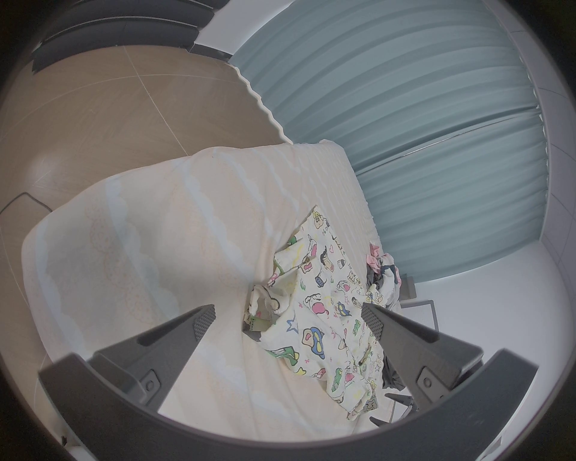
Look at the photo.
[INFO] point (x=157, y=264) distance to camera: 9.6 cm
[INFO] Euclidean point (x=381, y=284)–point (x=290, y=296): 59.3 cm
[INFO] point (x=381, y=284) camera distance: 56.1 cm
